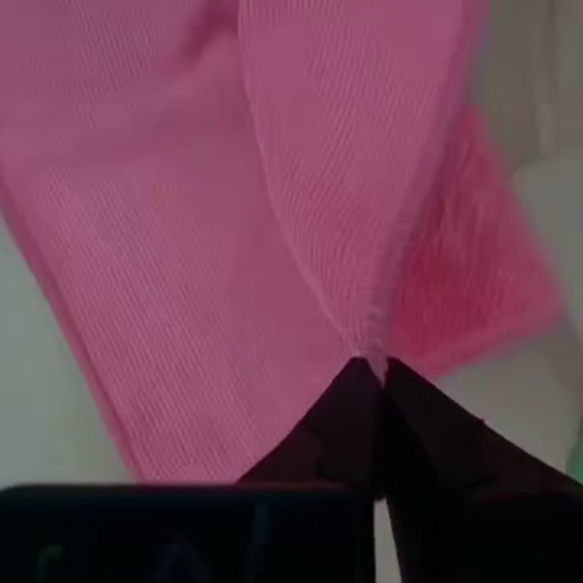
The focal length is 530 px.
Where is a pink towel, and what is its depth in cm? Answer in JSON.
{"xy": [261, 212], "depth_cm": 18.3}
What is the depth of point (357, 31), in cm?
16.4
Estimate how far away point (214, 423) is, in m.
0.183
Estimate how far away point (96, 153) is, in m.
0.189
